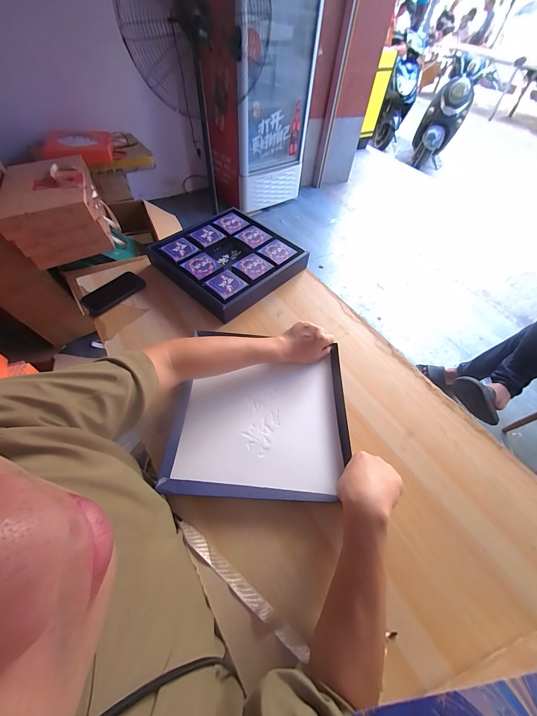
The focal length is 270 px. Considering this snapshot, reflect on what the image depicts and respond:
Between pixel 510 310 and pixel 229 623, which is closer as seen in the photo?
pixel 229 623

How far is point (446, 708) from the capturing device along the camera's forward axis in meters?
0.271

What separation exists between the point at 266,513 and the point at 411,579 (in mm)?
248

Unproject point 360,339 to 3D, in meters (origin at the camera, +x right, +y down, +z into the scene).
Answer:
(0.240, -0.049, 0.705)

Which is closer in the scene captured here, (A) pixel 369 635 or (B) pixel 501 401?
(A) pixel 369 635

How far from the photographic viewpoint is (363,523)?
0.341 metres

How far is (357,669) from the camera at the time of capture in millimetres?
288

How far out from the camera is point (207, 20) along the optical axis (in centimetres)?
121.8

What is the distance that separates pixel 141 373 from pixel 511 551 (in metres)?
0.685

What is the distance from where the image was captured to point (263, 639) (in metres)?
0.376

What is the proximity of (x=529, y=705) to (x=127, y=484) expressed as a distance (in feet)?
1.620

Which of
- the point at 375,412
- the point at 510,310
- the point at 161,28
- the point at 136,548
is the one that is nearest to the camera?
the point at 136,548

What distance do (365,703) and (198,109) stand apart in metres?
2.176

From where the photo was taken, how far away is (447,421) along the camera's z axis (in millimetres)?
581

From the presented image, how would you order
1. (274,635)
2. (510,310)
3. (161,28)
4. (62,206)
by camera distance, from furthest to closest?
1. (510,310)
2. (161,28)
3. (62,206)
4. (274,635)

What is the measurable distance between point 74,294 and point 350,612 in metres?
1.583

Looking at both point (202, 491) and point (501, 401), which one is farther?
point (501, 401)

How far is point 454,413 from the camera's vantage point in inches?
23.69

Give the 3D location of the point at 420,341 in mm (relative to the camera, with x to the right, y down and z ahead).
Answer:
(1027, -111, 1818)

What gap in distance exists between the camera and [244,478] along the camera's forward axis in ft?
1.611

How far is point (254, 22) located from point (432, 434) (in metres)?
2.183

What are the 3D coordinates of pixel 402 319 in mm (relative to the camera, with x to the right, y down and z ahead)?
(958, -273, 1918)

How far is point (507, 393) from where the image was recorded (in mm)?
1074
